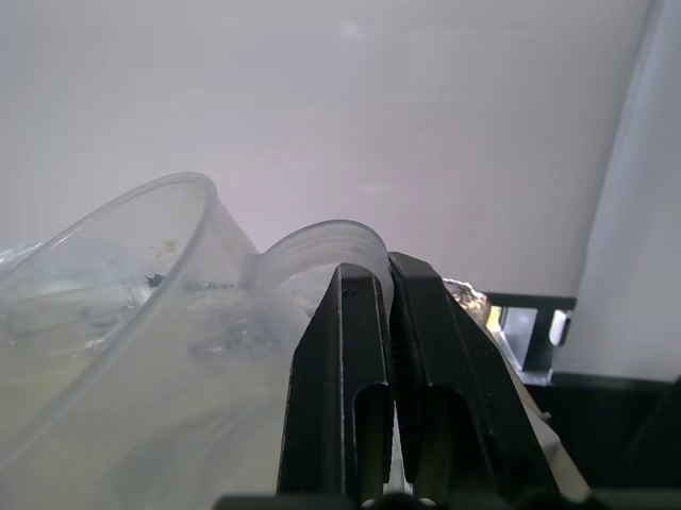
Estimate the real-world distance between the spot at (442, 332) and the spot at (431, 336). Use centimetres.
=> 0.2 centimetres
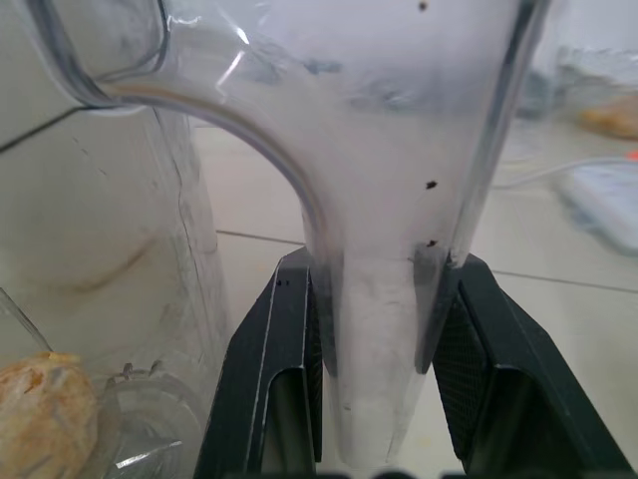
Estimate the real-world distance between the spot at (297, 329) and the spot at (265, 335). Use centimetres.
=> 0.5 centimetres
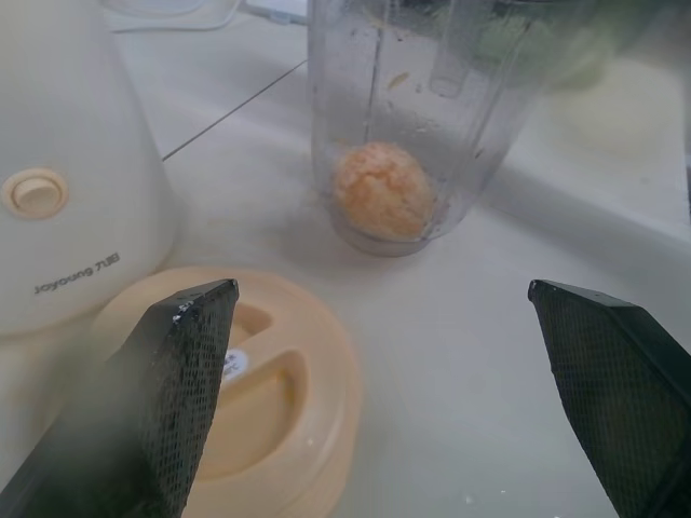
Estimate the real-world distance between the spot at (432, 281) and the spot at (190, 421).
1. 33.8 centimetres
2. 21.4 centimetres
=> 2
